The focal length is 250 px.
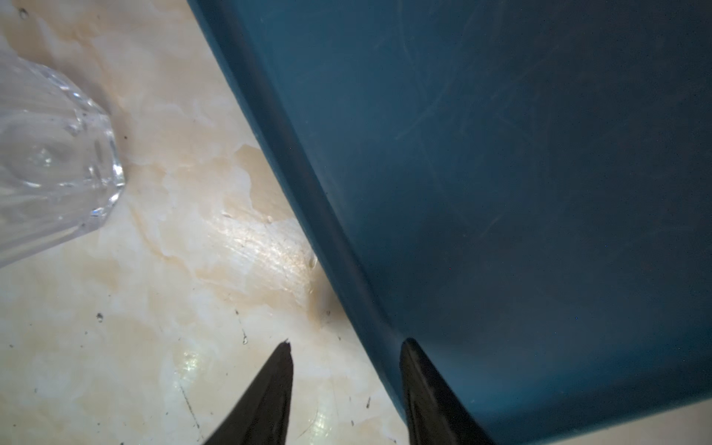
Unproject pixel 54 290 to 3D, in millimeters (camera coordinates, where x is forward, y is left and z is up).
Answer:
(126, 148, -36)

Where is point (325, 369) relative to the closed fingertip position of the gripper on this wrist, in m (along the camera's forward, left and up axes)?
(0.027, 0.011, -0.020)

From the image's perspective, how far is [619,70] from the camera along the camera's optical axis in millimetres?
84

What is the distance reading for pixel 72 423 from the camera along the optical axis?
0.144 meters

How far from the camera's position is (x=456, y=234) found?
3.96 inches

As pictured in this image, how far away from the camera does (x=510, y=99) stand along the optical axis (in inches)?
3.49

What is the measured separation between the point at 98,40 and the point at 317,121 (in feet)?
0.307

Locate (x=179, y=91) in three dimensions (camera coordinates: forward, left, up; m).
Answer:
(0.101, 0.068, 0.046)

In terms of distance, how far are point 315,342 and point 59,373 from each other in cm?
14.7

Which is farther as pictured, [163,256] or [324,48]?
[163,256]

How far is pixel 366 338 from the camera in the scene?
0.108m

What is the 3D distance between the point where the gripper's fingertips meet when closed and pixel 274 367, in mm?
29

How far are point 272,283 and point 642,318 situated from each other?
15.4cm

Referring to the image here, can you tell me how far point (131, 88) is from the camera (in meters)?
0.102

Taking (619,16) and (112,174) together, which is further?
(112,174)

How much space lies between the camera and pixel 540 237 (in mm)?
98

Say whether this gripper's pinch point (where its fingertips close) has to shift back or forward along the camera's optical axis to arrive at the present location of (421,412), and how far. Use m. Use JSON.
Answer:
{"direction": "back", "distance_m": 0.017}

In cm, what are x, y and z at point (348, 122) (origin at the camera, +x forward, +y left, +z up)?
(9.5, 0.0, 3.3)

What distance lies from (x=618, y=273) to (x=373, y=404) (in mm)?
117

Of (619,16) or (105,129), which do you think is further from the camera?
(105,129)

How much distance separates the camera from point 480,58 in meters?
0.087

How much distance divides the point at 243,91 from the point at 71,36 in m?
0.077

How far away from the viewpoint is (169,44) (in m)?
0.097

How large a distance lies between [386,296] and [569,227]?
75 mm

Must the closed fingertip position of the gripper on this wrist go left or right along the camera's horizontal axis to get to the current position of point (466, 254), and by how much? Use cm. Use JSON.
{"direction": "right", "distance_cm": 4.8}
